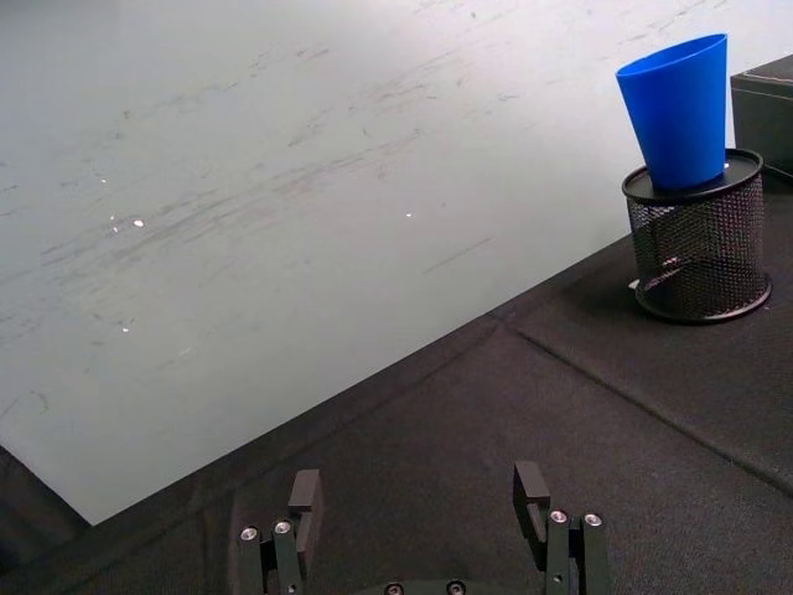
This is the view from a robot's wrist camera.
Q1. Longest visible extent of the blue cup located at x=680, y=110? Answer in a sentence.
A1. The span of the blue cup located at x=680, y=110 along its longest direction is 98 mm.

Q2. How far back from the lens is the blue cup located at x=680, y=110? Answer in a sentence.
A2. The distance between the camera and the blue cup located at x=680, y=110 comes out to 299 mm.

